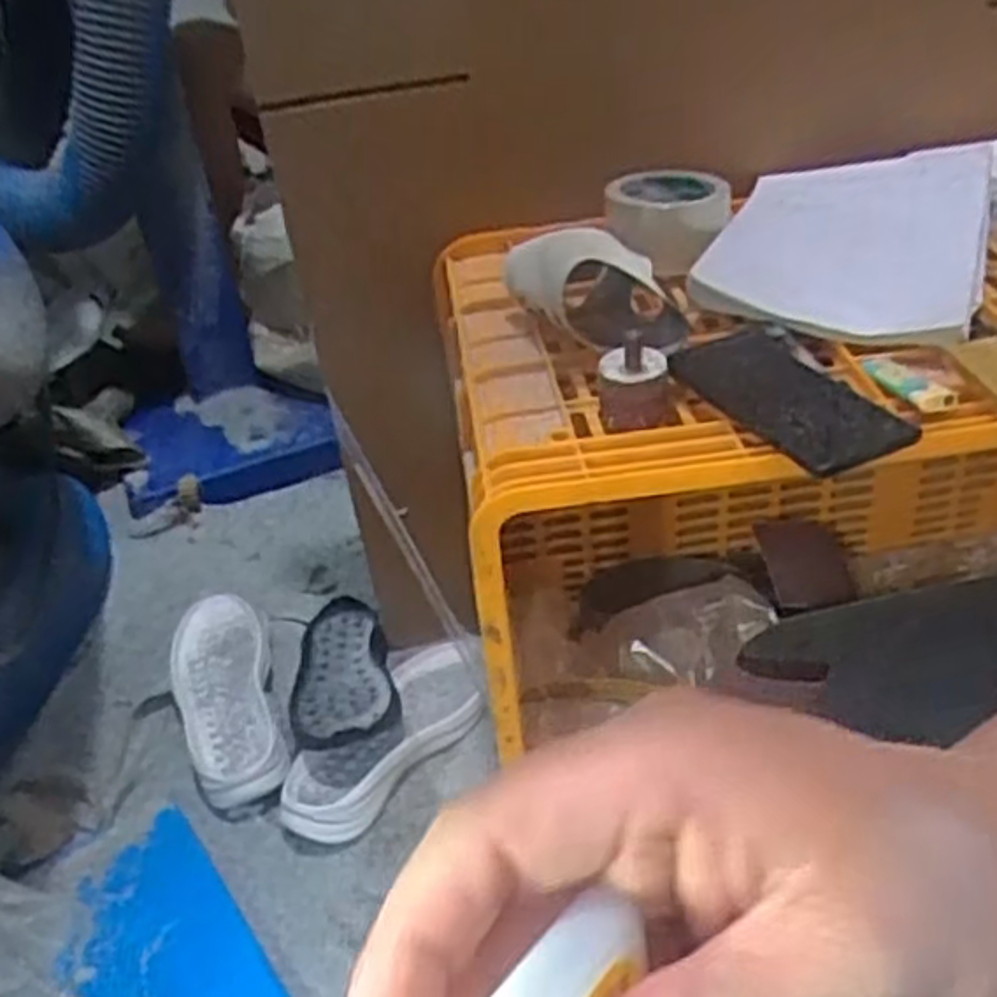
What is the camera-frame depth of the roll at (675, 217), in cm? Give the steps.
Edge pixels: (604, 214), (732, 214)
Physical span parallel to the image plane: about 10.1 cm
Span in the image = 732 - 604 = 128 px
Focal length: about 1040 px
Depth = focal length * physical span / span in the image = 1040 * 10.1 / 128 = 82.1 cm
